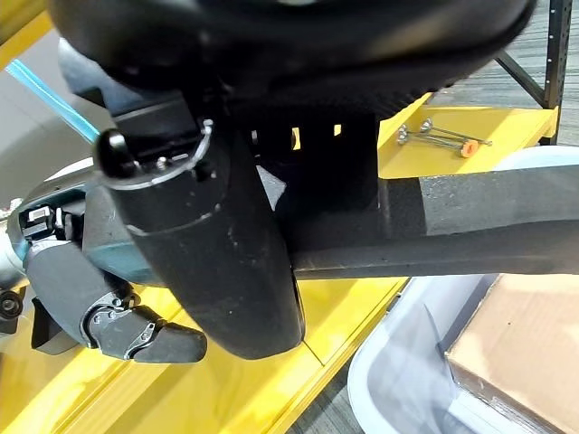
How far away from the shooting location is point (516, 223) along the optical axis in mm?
76

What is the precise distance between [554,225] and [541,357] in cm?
37.4

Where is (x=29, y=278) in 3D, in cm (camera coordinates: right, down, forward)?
(-14.5, 2.9, 15.2)

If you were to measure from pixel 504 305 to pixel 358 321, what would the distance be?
0.782 ft

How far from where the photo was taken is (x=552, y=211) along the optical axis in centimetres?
7.5

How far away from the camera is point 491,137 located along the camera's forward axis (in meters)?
0.647

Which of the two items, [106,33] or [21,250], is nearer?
[106,33]

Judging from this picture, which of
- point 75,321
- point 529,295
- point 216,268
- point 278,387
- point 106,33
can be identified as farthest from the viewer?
point 278,387

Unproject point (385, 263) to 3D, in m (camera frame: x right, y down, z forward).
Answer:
(0.030, 0.011, 0.083)

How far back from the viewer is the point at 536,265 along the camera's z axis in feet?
0.274

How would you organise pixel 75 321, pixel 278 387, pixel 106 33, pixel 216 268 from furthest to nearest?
1. pixel 278 387
2. pixel 75 321
3. pixel 216 268
4. pixel 106 33

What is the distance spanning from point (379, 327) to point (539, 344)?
0.665ft

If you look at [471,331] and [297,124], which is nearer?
[297,124]

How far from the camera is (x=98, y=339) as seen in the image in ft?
0.485

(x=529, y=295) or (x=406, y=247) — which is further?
(x=529, y=295)

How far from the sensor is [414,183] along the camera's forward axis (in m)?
0.086

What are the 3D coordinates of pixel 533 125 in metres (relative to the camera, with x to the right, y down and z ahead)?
(0.556, -0.229, 0.620)

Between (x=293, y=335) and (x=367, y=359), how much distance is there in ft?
0.822

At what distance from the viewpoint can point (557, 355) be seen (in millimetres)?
318

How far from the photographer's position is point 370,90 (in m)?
0.053

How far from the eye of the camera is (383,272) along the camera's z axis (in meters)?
0.087

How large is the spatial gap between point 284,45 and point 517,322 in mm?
449

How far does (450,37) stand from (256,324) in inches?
3.06
